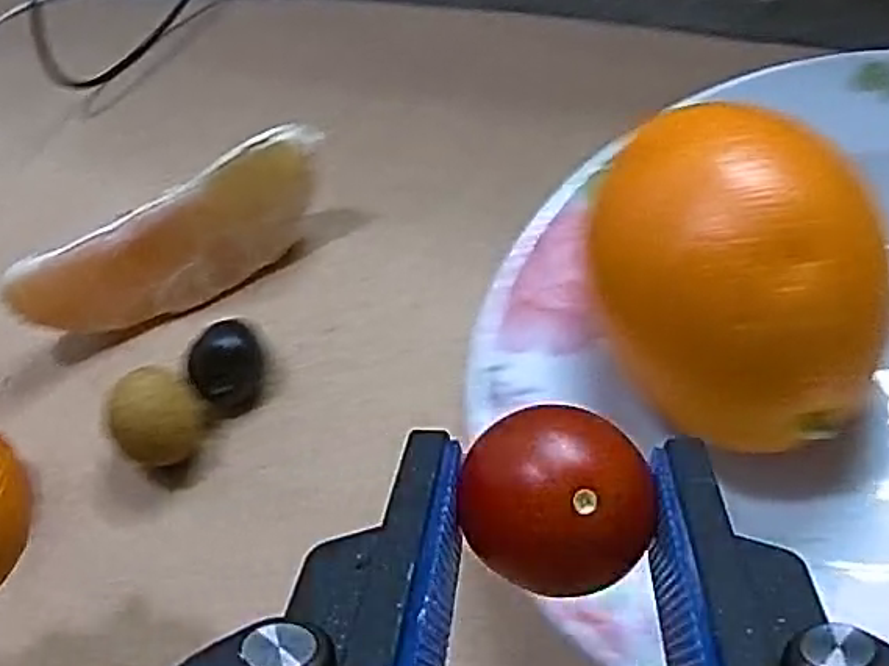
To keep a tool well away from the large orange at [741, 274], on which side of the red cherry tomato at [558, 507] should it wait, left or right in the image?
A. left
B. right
A.
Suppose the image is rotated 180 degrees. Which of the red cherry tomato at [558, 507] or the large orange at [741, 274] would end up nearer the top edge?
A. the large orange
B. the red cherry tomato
B.
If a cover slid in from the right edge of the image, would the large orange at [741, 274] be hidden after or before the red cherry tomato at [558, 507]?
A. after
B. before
B.
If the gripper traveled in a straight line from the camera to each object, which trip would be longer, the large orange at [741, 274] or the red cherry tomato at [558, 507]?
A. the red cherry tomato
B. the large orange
B.
